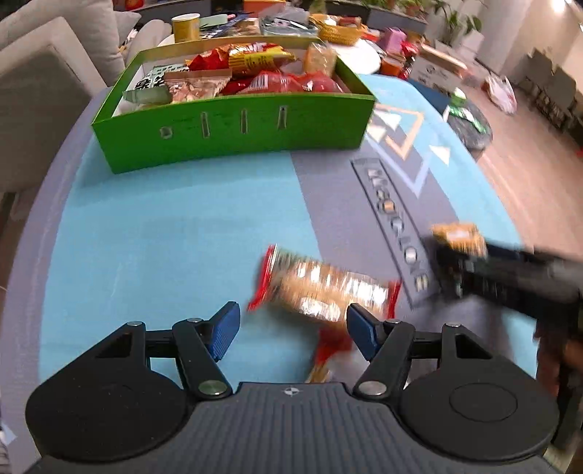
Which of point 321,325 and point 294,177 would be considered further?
point 294,177

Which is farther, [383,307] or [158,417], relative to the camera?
[383,307]

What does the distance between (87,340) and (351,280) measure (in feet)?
0.675

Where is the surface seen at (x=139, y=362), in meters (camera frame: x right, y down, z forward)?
(-0.044, 0.034, 0.065)

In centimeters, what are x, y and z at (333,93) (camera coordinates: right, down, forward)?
(3.9, -14.3, 22.7)

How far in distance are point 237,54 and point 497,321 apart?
39.7 centimetres

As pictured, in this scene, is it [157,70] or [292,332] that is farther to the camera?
[157,70]

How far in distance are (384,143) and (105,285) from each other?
0.331 meters

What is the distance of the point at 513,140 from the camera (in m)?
1.539

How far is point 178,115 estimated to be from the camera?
20.7cm

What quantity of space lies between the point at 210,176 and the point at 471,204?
29.3 centimetres

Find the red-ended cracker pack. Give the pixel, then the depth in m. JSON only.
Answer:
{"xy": [324, 288], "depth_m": 0.178}

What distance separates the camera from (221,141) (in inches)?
9.69

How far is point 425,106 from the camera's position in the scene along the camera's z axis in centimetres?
38.1

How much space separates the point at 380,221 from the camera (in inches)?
9.48

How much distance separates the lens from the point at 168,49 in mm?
292

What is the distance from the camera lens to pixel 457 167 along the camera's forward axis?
11.97 inches

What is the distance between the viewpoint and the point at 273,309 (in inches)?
7.50
